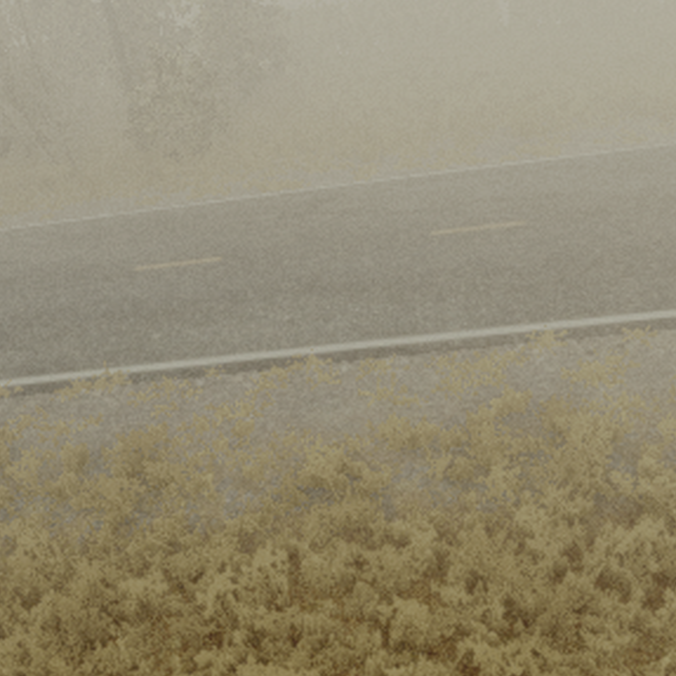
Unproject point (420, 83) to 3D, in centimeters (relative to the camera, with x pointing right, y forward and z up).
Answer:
(248, 2460, 724)

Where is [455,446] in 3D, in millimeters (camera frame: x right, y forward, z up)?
(1560, 9856, -1471)

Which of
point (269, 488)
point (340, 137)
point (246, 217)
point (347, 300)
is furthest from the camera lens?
point (340, 137)

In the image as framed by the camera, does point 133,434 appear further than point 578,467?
Yes

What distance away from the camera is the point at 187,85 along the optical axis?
21848 millimetres

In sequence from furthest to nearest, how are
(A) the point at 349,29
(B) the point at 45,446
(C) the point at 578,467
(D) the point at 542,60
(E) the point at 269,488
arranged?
(A) the point at 349,29
(D) the point at 542,60
(B) the point at 45,446
(E) the point at 269,488
(C) the point at 578,467

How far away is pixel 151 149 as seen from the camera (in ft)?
70.1

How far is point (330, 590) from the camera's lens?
812 centimetres

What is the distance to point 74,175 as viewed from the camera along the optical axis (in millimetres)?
22701

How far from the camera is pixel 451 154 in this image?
64.2 feet

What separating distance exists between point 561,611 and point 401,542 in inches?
87.3

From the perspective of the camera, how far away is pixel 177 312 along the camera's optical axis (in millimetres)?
13857

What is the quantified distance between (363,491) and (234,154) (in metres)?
14.1

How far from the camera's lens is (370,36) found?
30.9 m

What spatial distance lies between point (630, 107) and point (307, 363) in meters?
13.2

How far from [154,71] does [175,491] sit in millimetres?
14656

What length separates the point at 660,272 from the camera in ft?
41.6

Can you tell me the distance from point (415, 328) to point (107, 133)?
15.6 m

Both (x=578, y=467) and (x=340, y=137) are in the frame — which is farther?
(x=340, y=137)

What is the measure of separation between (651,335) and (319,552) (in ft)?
20.2

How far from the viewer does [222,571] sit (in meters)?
8.53

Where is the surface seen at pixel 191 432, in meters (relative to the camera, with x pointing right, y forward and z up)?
(-2.13, 10.98, -1.43)

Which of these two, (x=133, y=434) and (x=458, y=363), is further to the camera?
(x=458, y=363)
